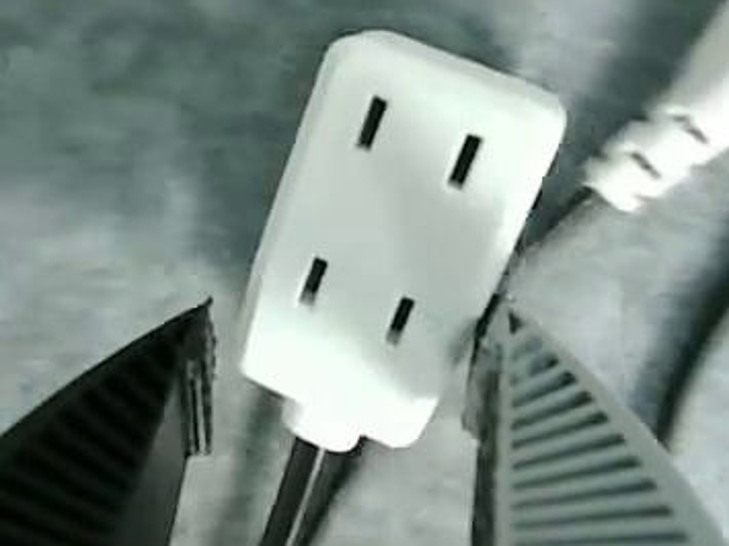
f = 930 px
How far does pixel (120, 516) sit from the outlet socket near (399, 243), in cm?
Around 5.2 cm

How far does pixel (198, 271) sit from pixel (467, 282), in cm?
Around 4.6 cm

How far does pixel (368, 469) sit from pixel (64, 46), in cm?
Around 8.4 cm

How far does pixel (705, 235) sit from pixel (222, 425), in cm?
Around 8.2 cm

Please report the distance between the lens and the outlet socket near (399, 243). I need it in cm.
Around 12.6 cm

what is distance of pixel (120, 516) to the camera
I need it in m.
Around 0.095 m

